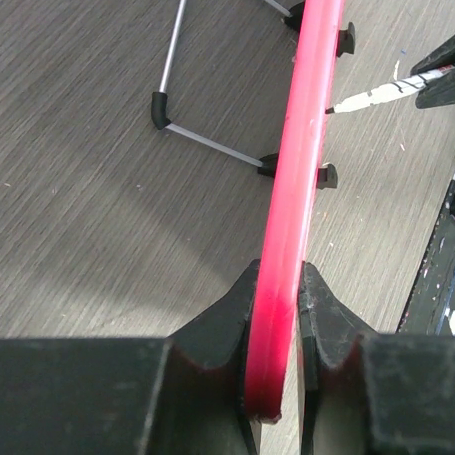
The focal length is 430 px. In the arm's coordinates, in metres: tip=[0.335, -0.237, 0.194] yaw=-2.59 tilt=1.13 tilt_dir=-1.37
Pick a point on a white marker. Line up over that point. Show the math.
White marker: pixel (399, 89)
Spot straight below the gripper: (125, 275)
Error right in the image: about 0.104 m
Error up in the image: about 0.105 m
Image right, in the arm's axes = (cos(yaw), sin(yaw)) = (cos(-2.59), sin(-2.59)) = (-0.852, -0.524)
Image up, in the arm's axes = (-sin(yaw), cos(yaw)) = (0.524, -0.852)
Move = error right * image right + error up * image up = 0.104 * (-0.852, -0.524) + 0.105 * (0.524, -0.852) = (-0.034, -0.144) m
New position = tip + move = (0.335, -0.237) + (-0.034, -0.144) = (0.301, -0.381) m
Distance to move = sqrt((-0.034)^2 + (-0.144)^2) = 0.148 m
Lined up before the move (within 0.02 m)? 0.148 >= 0.02, so no
